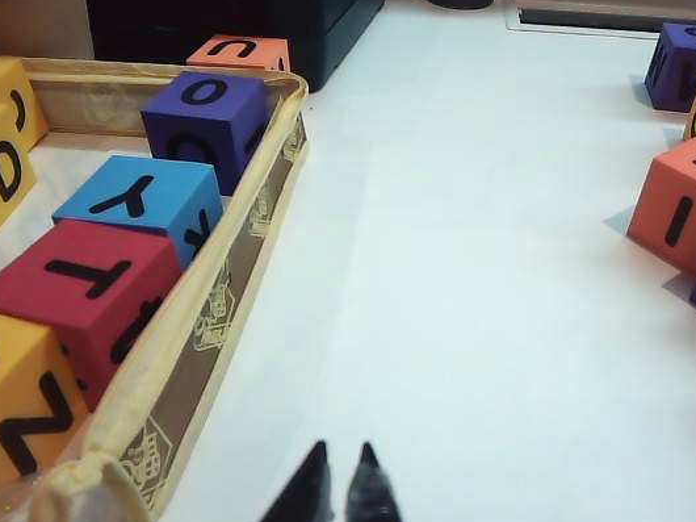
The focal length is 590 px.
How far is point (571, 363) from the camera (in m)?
0.261
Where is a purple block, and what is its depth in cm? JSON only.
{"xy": [692, 50], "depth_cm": 42.8}
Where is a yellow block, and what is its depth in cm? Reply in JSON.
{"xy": [29, 409], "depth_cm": 19.7}
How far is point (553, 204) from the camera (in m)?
0.355
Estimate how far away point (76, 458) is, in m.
0.170
